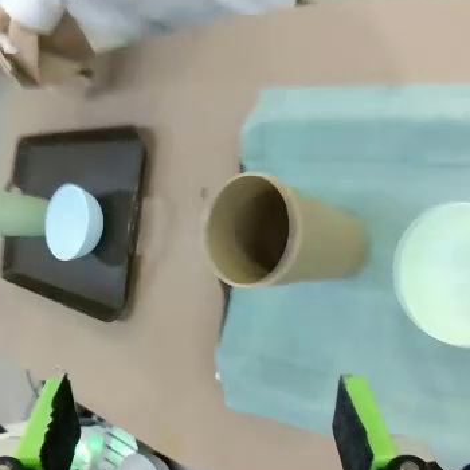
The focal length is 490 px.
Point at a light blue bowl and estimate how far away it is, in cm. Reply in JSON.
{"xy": [74, 214], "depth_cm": 70.1}
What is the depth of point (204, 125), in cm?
61.6
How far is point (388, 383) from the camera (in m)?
0.429
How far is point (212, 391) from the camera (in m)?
0.587
